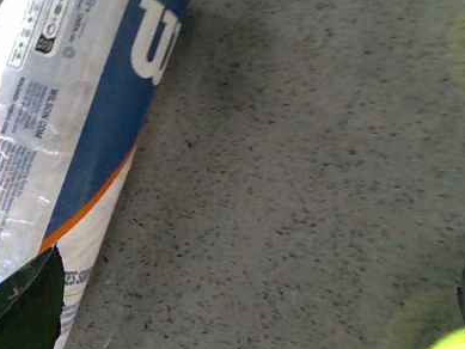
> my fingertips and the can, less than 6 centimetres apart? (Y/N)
N
